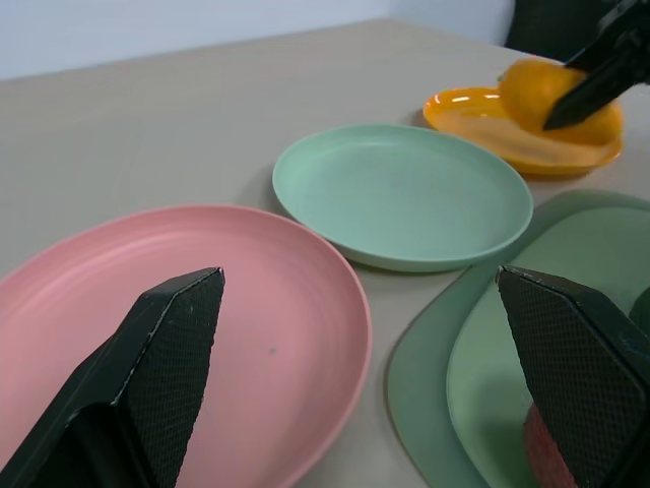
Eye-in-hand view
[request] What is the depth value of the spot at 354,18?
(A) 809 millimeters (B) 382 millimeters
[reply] A
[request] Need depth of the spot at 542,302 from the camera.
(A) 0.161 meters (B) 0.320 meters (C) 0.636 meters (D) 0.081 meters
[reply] D
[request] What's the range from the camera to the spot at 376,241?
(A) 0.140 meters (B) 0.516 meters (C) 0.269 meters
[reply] C
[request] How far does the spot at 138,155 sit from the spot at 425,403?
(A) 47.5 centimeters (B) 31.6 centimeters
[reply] B
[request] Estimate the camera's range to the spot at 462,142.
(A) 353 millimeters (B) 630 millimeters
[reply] A
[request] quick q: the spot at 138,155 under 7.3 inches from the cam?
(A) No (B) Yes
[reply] A
